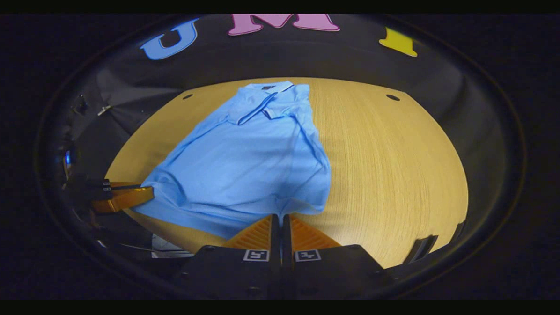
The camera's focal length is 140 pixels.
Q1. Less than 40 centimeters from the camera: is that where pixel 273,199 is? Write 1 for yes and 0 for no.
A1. 1

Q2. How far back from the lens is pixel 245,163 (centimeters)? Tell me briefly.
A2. From the lens, pixel 245,163 is about 22 centimeters away.

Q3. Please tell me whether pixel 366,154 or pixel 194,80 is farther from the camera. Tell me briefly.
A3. Looking at pixel 366,154 and pixel 194,80, the one further back is pixel 194,80.

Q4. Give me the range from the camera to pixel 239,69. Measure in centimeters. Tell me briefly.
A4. The camera is separated from pixel 239,69 by 51 centimeters.

